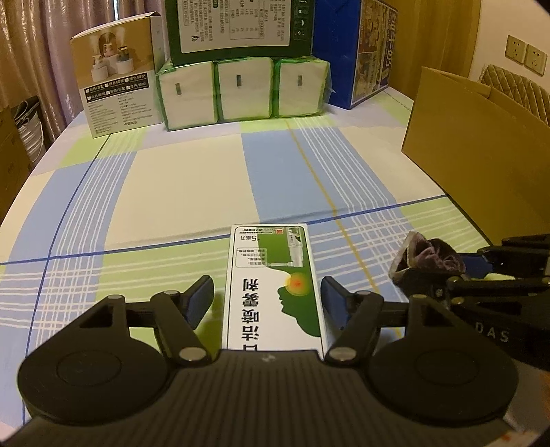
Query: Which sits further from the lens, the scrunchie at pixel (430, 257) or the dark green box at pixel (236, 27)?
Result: the dark green box
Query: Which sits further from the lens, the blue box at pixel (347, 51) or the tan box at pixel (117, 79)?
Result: the blue box
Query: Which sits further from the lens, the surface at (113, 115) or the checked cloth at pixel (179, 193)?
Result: the surface at (113, 115)
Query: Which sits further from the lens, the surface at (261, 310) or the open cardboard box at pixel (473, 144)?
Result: the open cardboard box at pixel (473, 144)
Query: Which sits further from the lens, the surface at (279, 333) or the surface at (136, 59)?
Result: the surface at (136, 59)
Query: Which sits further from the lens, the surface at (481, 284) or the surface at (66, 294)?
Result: the surface at (66, 294)
